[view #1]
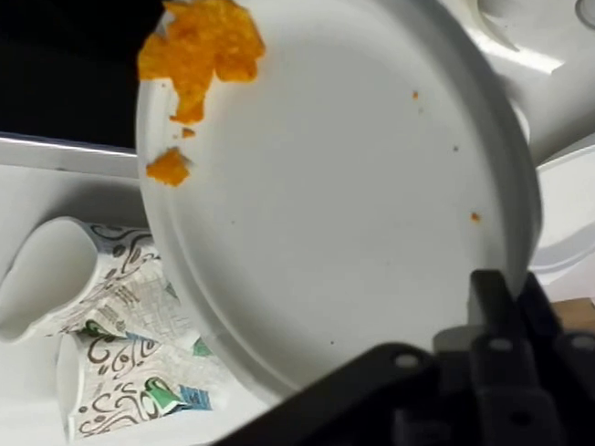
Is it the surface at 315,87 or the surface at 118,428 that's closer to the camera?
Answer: The surface at 315,87
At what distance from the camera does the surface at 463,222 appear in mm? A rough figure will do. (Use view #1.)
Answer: 165 mm
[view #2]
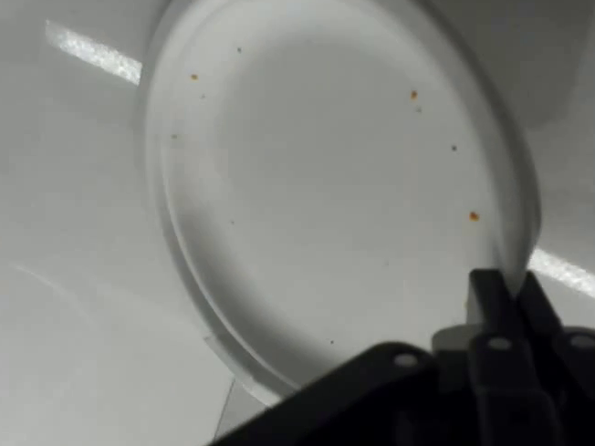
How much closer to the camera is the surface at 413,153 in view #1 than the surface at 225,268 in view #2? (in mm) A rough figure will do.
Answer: 68 mm
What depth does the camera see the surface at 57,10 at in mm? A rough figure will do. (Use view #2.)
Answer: 227 mm
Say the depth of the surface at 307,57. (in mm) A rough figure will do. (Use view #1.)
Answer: 179 mm
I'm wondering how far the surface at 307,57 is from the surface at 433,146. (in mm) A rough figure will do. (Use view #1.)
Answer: 42 mm
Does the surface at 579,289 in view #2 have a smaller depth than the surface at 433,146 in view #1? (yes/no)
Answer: No
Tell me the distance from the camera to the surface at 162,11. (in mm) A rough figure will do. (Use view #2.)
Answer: 212 mm
